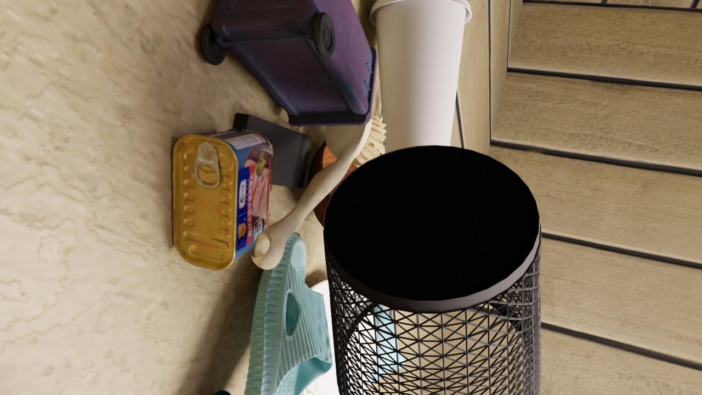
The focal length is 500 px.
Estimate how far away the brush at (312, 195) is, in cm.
46.5
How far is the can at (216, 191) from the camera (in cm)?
38.4
